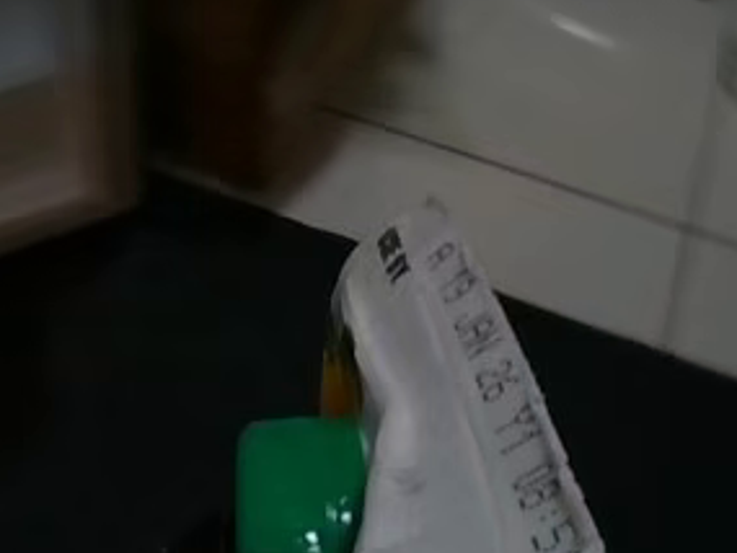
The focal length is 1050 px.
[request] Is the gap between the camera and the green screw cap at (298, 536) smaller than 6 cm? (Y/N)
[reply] N
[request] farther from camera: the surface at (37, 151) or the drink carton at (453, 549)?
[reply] That would be the surface at (37, 151).
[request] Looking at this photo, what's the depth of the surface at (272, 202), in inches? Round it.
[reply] I'd say 33 in.
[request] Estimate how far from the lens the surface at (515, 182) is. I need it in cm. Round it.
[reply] Roughly 89 cm from the viewpoint.
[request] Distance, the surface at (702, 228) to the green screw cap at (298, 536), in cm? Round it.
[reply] I'd say 86 cm.
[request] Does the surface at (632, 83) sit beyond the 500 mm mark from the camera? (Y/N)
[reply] Y
